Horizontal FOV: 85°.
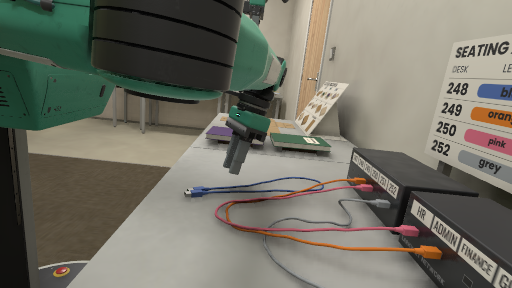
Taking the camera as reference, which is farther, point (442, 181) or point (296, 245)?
point (442, 181)

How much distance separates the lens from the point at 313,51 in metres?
2.477

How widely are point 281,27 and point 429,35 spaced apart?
3.765 metres

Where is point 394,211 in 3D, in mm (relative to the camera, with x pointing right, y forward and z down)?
(259, 521, 126)

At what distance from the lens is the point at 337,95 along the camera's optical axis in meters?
1.297

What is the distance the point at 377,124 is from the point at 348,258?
780mm

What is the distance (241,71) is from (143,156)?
3.058 meters

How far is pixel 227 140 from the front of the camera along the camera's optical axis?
0.994m

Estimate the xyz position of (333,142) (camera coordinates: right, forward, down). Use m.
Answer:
(0.353, 1.268, -0.007)

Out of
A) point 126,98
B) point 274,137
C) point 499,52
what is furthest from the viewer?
point 126,98

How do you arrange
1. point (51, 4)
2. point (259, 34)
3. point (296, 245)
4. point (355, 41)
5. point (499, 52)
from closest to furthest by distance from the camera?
point (51, 4) → point (259, 34) → point (296, 245) → point (499, 52) → point (355, 41)

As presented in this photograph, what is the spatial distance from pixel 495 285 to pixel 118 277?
437 millimetres

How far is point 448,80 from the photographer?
24.88 inches

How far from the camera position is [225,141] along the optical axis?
3.360ft

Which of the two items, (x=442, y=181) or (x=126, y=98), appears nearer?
(x=442, y=181)

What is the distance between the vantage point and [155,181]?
2.451 metres

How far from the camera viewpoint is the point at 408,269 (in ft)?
1.399

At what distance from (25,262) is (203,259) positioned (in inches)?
27.25

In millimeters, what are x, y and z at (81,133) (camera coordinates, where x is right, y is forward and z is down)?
(-2300, 3668, -138)

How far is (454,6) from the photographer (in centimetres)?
72.9

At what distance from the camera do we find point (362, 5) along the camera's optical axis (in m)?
1.392

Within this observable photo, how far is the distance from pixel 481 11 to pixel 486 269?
1.986 feet
